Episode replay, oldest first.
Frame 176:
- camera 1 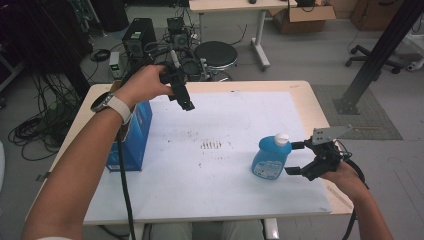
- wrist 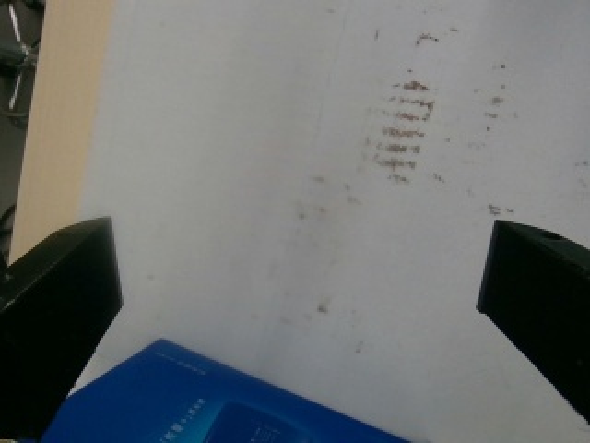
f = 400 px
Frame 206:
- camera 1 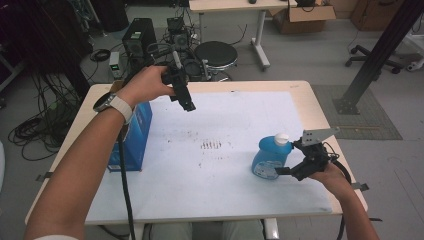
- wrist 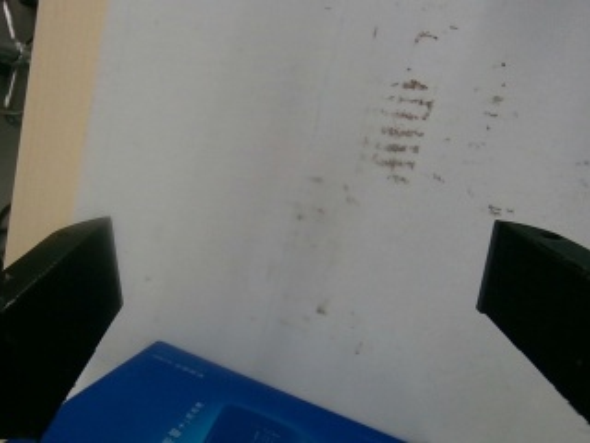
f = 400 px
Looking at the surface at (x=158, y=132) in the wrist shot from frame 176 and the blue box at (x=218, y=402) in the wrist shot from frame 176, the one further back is the surface at (x=158, y=132) in the wrist shot from frame 176.
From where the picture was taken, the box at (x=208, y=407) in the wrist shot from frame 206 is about 28.1 cm away.
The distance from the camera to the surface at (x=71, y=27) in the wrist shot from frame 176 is 34.9 cm.
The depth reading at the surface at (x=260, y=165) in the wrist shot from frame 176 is 32.2 cm.
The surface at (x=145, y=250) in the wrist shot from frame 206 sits 34.6 cm from the camera.
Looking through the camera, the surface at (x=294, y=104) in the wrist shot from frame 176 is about 31.3 cm away.
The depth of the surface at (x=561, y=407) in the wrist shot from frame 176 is 29.5 cm.
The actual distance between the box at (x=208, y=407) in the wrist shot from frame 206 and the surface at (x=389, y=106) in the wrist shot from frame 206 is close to 25.2 cm.
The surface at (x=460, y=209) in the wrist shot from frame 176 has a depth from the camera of 29.6 cm.
